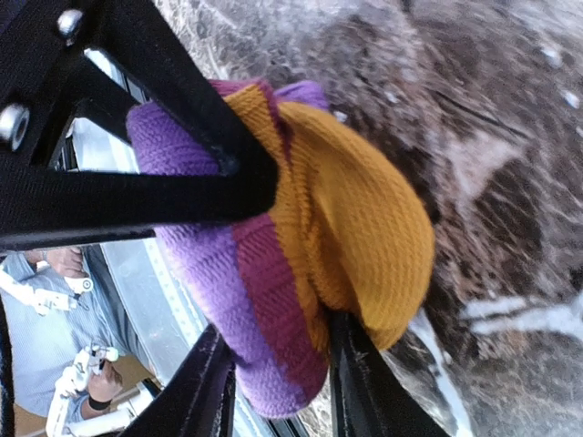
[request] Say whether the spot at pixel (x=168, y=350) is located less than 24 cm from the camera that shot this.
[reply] no
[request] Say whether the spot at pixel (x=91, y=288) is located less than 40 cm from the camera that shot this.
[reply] no
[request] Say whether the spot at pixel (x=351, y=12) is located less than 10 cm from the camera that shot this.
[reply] yes
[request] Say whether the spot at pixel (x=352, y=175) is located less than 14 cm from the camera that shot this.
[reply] yes
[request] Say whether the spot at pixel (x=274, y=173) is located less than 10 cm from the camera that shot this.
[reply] yes
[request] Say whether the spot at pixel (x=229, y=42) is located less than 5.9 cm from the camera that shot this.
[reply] no
